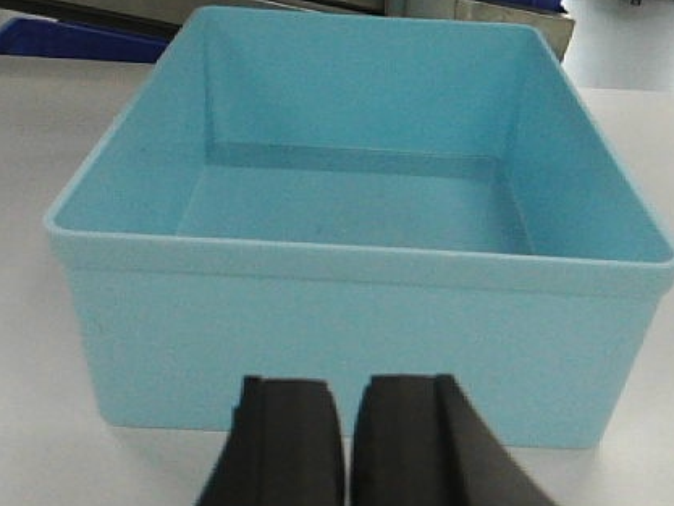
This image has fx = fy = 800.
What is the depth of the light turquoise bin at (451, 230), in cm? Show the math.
Real size ≈ 23.9 cm
Edges: (49, 210), (672, 242)
Size in the image = √((672 − 49)² + (242 − 210)²) = 624 px
Distance from the camera = focal length × real size / size in the image = 800 × 23.9 / 624 = 30.6 cm
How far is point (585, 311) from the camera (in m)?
0.317
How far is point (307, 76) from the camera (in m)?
0.587
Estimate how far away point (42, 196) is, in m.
0.527
